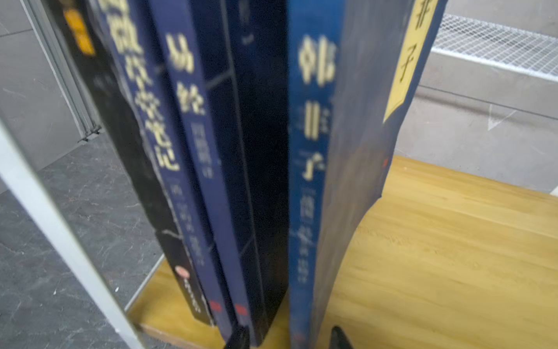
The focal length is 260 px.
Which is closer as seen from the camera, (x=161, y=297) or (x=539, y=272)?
(x=161, y=297)

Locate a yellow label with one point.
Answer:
(415, 36)

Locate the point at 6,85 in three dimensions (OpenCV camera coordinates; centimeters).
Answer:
(-47.8, -14.4, 49.1)

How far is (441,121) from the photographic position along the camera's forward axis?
36.7 cm

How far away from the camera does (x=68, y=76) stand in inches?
22.20

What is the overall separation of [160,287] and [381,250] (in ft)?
0.442

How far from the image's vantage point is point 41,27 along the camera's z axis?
508 mm

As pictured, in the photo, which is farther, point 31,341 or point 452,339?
point 31,341

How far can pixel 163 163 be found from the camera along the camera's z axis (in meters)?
0.063

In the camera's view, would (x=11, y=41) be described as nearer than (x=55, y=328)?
No

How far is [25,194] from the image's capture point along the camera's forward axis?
0.231ft

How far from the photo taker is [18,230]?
400mm

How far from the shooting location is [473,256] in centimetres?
17.1

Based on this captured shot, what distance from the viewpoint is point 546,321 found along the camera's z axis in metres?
0.141

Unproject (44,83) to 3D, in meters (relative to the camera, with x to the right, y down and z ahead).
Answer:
(-0.457, -0.164, 0.543)

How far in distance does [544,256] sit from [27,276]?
21.68 inches

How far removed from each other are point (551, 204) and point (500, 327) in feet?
0.489
